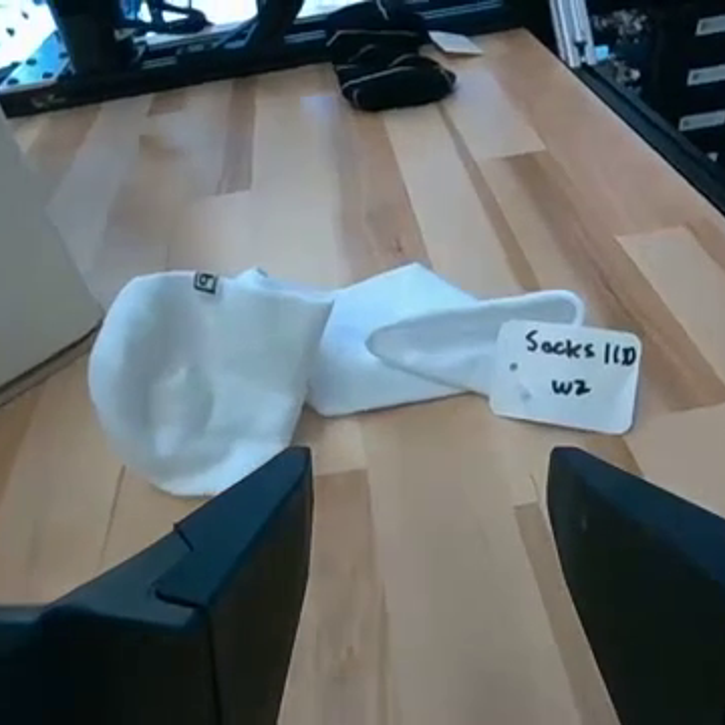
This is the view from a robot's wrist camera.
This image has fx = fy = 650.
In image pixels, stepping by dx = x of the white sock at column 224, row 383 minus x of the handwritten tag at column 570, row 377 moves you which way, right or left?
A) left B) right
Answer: A
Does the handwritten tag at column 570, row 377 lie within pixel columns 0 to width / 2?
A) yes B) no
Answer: B
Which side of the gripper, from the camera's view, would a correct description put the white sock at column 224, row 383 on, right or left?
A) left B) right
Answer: A
